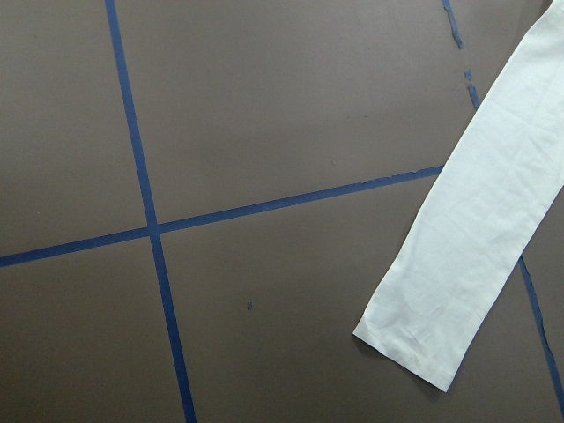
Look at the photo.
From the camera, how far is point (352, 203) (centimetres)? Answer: The camera is 45.8 cm from point (352, 203).
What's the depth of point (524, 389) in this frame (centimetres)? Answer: It's 45.5 cm away.
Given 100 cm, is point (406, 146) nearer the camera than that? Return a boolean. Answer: True
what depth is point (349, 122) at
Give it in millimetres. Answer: Looks like 472 mm.
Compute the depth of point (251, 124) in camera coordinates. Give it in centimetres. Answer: 45.5 cm, roughly.
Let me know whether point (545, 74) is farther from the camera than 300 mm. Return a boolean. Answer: True
